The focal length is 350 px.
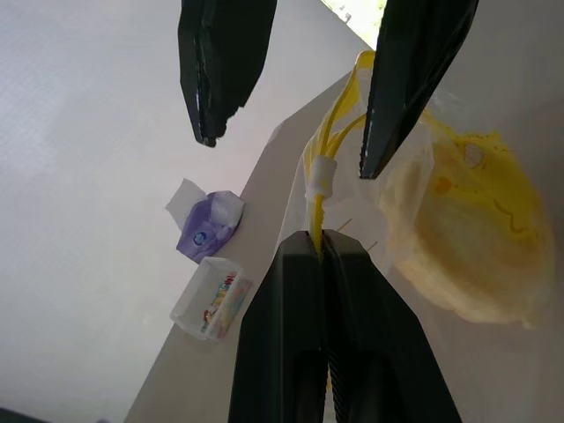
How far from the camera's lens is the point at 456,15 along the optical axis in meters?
0.073

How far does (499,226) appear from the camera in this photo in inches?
6.24

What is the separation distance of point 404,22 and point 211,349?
0.470 metres

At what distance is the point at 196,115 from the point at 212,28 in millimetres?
22

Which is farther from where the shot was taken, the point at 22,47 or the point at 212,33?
the point at 22,47

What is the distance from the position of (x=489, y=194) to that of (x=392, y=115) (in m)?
0.106

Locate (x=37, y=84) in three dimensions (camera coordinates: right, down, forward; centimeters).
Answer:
(-50.4, -26.8, 72.0)

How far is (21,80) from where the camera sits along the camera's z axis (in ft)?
2.314

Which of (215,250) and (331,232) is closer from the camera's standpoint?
(331,232)

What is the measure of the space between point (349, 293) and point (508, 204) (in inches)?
5.17

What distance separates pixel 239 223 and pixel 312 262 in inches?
23.78

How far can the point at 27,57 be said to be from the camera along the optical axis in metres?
0.708

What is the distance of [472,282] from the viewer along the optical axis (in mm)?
158

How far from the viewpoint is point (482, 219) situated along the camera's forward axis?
0.159 metres

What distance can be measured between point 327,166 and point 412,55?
0.110 feet

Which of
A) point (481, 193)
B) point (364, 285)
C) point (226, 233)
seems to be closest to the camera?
point (364, 285)

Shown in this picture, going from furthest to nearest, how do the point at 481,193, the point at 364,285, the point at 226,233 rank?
1. the point at 226,233
2. the point at 481,193
3. the point at 364,285

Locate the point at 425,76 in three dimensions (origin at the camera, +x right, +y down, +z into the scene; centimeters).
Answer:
(3.1, -3.0, 7.6)

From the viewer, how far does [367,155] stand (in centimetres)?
9.0

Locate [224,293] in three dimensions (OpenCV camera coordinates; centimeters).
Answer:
(-8.6, 11.7, 51.8)

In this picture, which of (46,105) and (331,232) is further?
(46,105)

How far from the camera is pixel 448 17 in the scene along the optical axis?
0.073 metres

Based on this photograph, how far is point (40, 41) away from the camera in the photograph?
0.719 m
